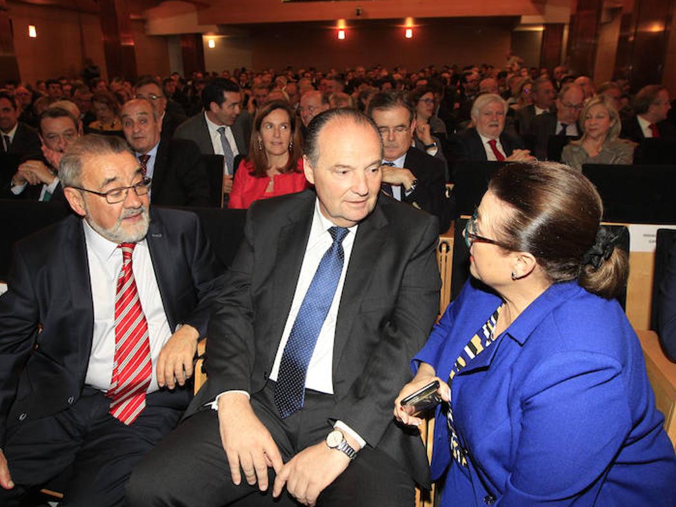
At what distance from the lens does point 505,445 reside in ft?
3.95

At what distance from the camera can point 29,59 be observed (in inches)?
601

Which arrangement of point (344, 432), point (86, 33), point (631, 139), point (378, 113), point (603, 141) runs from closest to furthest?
point (344, 432)
point (378, 113)
point (603, 141)
point (631, 139)
point (86, 33)

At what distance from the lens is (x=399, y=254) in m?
1.71

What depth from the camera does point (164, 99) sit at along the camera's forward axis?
6149 mm

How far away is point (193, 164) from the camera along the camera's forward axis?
3.73 metres

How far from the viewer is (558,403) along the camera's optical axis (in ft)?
3.51

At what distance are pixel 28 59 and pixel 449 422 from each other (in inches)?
719

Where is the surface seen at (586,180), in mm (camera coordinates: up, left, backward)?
(188, -638, -1229)

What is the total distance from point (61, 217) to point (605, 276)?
248cm

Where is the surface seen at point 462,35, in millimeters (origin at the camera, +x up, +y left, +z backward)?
(10179, -5794, -22362)

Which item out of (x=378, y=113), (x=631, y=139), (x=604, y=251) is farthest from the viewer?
(x=631, y=139)

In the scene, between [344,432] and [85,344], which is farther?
[85,344]

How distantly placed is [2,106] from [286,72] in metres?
11.1

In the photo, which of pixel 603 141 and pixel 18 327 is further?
pixel 603 141

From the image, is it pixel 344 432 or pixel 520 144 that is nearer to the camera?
pixel 344 432

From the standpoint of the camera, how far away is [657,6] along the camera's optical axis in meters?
9.10

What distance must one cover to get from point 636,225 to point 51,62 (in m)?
18.9

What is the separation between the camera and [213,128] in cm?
523

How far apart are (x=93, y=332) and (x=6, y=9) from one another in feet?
38.4

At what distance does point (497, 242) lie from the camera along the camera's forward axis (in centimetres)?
125

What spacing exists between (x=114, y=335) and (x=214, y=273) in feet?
1.57

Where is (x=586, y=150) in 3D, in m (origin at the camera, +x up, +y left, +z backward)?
(0.88, -2.12, -4.10)
